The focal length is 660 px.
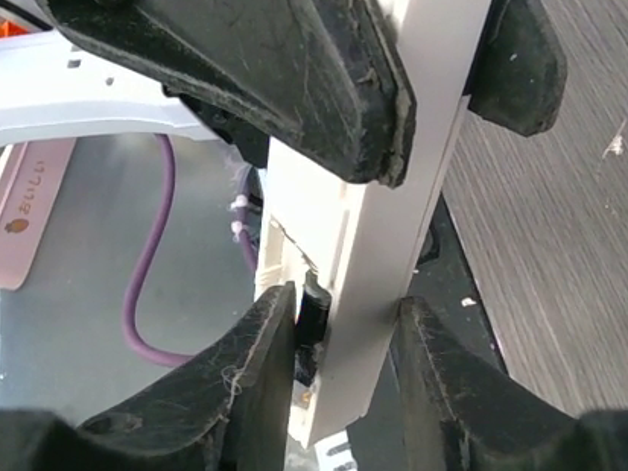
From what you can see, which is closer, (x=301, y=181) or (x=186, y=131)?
(x=301, y=181)

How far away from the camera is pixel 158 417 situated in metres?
0.079

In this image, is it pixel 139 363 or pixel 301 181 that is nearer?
pixel 301 181

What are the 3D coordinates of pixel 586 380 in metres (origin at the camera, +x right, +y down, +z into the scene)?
(0.134, 0.071, 0.314)

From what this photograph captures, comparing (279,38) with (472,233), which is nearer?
(279,38)

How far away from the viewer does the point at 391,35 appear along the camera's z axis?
0.089m

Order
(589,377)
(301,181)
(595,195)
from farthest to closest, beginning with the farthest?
(595,195) → (589,377) → (301,181)

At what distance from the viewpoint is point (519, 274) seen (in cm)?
35.1

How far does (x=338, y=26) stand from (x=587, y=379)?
0.281 meters

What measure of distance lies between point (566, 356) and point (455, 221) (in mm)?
103

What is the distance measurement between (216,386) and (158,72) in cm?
5.8

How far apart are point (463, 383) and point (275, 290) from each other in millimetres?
59

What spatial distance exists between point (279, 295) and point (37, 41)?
1.006 feet

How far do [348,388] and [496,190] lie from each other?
0.248 m

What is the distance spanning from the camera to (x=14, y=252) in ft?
2.097

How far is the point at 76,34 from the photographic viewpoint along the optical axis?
12.6cm

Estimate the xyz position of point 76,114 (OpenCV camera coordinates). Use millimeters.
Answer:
(-131, -67, 374)

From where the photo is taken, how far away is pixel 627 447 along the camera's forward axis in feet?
0.105

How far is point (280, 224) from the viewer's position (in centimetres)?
13.9

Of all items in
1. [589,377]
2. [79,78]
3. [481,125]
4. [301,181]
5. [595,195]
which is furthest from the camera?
[481,125]

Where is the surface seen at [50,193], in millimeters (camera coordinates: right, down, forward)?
(-253, -41, 653)

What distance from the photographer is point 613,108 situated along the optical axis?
343mm

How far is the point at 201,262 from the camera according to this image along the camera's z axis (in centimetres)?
50.7
